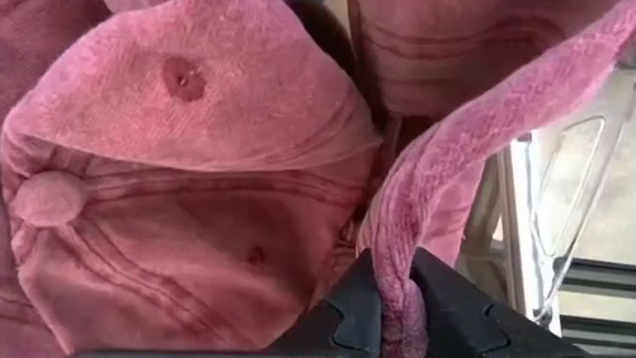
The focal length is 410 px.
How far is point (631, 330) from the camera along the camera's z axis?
32.8cm

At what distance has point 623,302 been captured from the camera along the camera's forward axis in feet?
1.045

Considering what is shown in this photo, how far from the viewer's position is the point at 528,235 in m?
0.225

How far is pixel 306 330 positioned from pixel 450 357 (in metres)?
0.023

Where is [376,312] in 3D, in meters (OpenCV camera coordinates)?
(0.010, 0.022, 0.067)

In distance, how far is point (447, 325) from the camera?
0.213 ft

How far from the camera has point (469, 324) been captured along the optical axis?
0.062 m

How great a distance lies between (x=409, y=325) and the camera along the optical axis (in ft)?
0.258

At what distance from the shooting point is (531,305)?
219 mm

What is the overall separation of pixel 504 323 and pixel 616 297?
0.341 metres

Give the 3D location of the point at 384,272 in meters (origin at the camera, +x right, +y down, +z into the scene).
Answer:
(0.014, 0.019, 0.083)

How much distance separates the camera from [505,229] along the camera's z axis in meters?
0.232

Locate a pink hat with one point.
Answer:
(163, 150)

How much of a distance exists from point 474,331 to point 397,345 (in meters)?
0.025

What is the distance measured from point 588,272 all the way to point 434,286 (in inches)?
12.08
